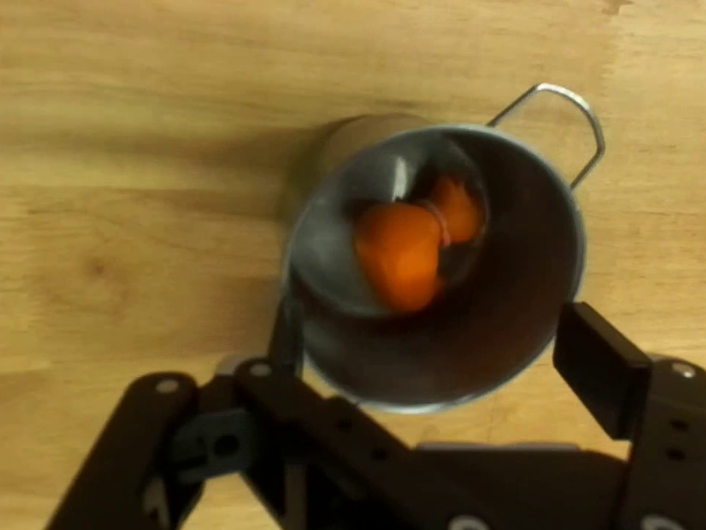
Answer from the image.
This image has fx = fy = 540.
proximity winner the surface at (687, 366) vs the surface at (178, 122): The surface at (687, 366).
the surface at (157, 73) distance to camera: 19.4 cm.
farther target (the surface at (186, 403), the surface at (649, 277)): The surface at (649, 277).
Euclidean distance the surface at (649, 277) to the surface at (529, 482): 21.5 cm.
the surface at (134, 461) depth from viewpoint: 8.8 cm.
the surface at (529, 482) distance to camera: 8.9 cm.
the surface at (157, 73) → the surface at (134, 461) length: 15.1 cm.
